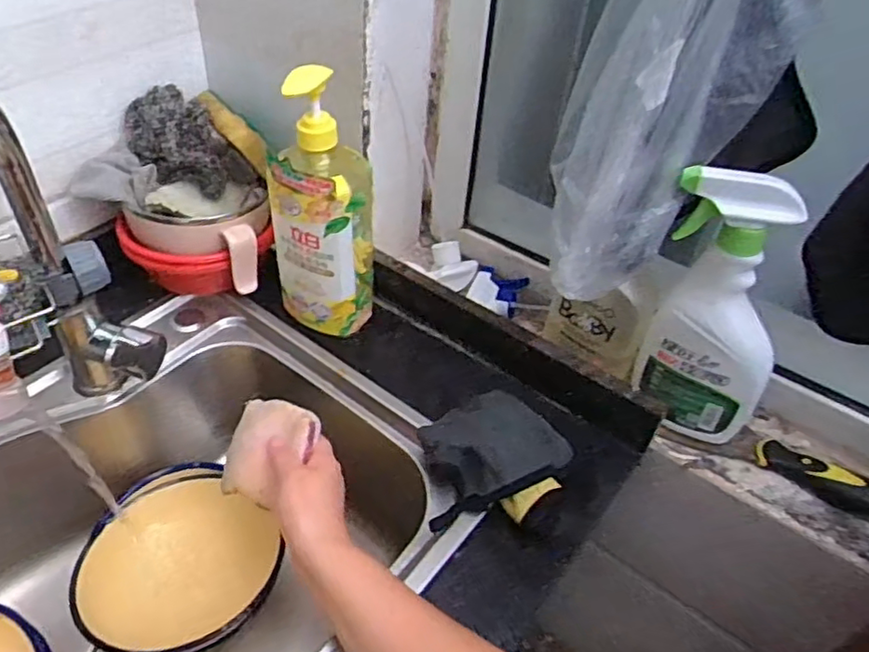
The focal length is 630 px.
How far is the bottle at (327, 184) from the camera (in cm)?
60.2
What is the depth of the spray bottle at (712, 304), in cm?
51.4
